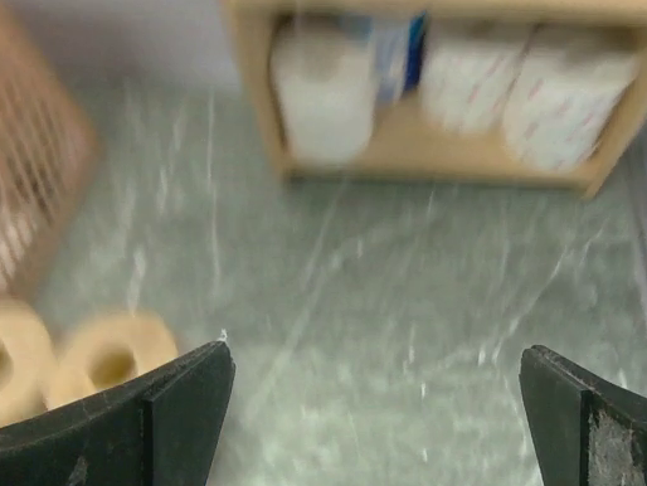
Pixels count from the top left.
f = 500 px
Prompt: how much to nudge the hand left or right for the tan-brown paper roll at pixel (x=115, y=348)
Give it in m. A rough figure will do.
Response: 0.25 metres to the left

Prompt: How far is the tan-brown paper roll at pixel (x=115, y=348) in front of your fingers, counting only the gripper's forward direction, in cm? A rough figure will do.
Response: About 16 centimetres

